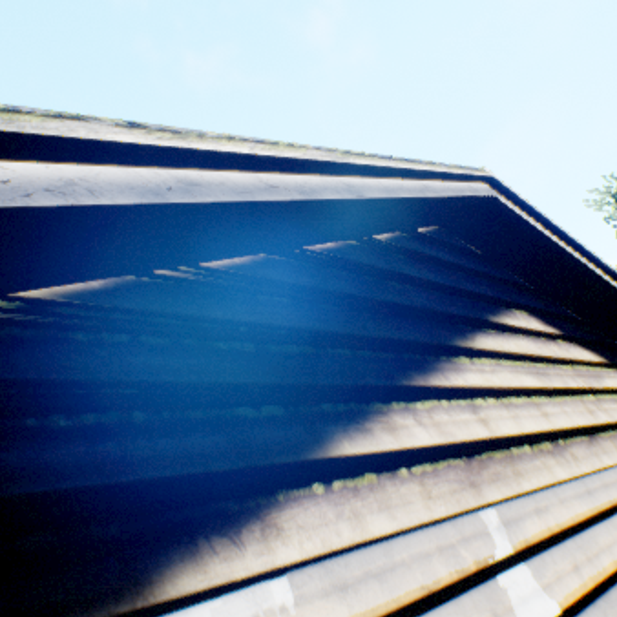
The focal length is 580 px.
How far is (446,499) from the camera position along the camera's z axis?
2494 millimetres

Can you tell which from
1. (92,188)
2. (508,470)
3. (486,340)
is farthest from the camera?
(486,340)

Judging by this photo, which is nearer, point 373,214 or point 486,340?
point 373,214

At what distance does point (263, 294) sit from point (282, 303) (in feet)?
0.33

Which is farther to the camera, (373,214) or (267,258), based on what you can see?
(373,214)

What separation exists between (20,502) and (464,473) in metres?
1.90

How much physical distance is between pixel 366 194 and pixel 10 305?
1.52m

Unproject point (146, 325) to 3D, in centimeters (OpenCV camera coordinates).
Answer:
(-54, 5, 197)

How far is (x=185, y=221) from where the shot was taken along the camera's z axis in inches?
66.3

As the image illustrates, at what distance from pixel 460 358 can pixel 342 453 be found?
4.84 ft

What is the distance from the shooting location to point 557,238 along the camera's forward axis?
5.22 m

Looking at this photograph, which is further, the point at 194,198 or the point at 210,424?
the point at 210,424

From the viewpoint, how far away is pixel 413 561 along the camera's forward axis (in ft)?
7.00

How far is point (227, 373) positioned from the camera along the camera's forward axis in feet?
6.85

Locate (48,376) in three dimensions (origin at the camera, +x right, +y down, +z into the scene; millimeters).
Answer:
(-699, 174, 1621)

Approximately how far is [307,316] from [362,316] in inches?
17.3

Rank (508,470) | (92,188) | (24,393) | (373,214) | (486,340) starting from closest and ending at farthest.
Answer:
1. (92,188)
2. (24,393)
3. (508,470)
4. (373,214)
5. (486,340)

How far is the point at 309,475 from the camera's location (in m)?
2.05

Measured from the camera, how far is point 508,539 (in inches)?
103

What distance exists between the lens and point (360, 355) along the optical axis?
275cm

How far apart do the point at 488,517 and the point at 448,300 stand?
1633 mm

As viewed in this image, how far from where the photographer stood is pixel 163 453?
172cm

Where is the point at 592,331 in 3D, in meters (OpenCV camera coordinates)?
(2.96, 0.21, 6.10)
